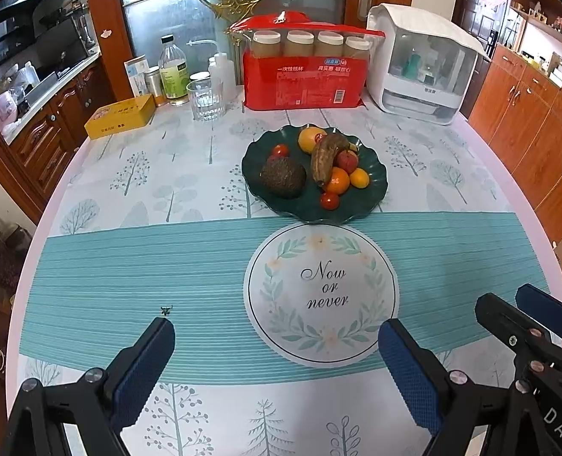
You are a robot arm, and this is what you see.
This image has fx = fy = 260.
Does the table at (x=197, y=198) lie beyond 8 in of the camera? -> yes
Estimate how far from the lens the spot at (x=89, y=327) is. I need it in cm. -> 27.4 cm.
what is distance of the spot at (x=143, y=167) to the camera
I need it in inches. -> 18.1 in or so.
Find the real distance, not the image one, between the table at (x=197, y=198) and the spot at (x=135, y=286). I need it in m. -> It comes to 0.173 m.
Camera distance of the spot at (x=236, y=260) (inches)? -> It's about 13.6 in away.
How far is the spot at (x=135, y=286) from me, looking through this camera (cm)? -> I'd say 31.6 cm.
